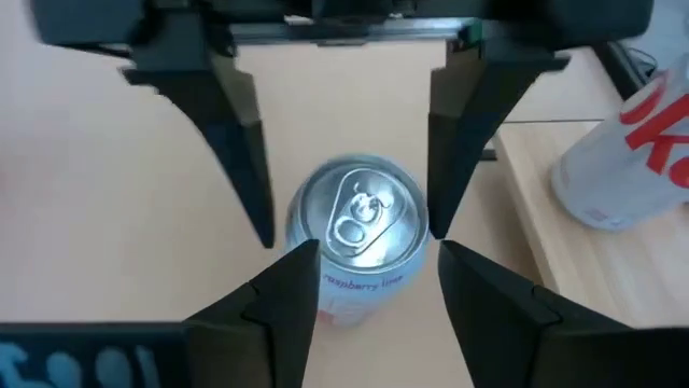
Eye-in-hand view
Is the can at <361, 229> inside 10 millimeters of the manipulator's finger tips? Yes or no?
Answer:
no
